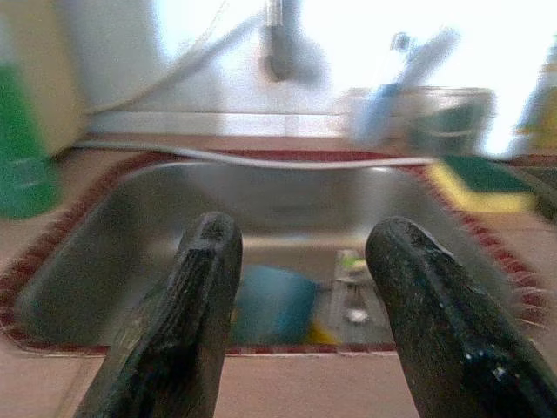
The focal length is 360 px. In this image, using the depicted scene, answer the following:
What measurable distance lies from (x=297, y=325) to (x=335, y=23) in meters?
0.404

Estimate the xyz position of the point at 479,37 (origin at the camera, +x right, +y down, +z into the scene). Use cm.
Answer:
(28.2, -24.2, 50.3)

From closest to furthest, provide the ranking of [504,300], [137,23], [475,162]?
1. [504,300]
2. [475,162]
3. [137,23]

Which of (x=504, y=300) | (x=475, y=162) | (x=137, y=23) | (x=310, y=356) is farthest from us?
(x=137, y=23)

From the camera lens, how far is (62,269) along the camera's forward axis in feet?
0.987

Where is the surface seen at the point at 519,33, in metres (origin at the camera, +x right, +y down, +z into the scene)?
(0.293, -0.214, 0.436)

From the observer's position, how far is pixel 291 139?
55.3 centimetres

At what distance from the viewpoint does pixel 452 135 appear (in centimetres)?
44.1

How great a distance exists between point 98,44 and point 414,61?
45.2 cm

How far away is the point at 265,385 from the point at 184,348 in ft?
0.489

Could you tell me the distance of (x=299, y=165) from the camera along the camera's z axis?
48.3 centimetres

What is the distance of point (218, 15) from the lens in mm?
476

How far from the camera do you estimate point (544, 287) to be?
26.5 centimetres

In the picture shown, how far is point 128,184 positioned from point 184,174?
8.0 centimetres

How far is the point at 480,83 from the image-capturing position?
0.488 m

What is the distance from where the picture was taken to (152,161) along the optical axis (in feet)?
1.559

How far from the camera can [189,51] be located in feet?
1.630

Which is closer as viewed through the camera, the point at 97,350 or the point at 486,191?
the point at 97,350

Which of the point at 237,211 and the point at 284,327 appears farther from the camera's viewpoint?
the point at 237,211

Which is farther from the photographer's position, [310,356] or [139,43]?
[139,43]

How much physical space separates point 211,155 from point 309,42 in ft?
0.695

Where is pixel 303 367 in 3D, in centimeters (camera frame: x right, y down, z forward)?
(1.1, 9.1, 19.7)

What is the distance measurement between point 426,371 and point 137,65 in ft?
1.799
